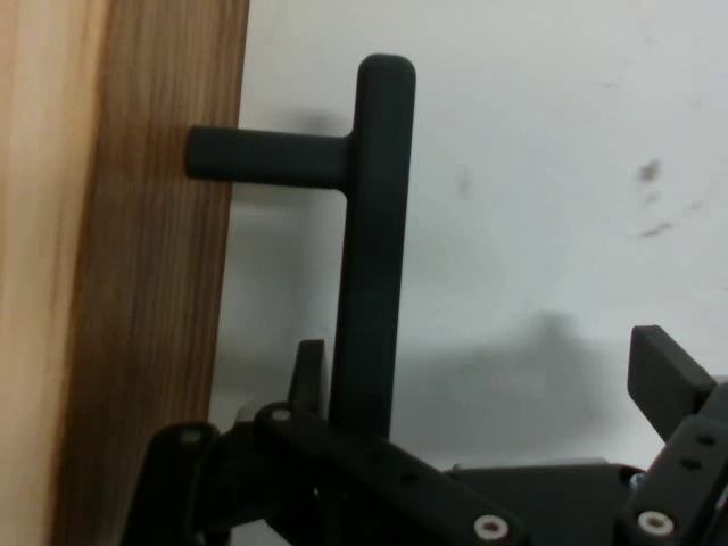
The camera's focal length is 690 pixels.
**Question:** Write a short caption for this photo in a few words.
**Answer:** Robot gripper at a black handle

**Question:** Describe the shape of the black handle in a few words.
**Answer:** A straight bar with a perpendicular post

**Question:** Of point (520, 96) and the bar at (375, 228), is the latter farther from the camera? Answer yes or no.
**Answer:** No

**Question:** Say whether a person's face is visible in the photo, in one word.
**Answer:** No

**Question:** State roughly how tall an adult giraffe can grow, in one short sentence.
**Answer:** An adult giraffe can grow to about 5.5 metres tall.

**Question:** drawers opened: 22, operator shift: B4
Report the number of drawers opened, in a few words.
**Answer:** 22 drawers

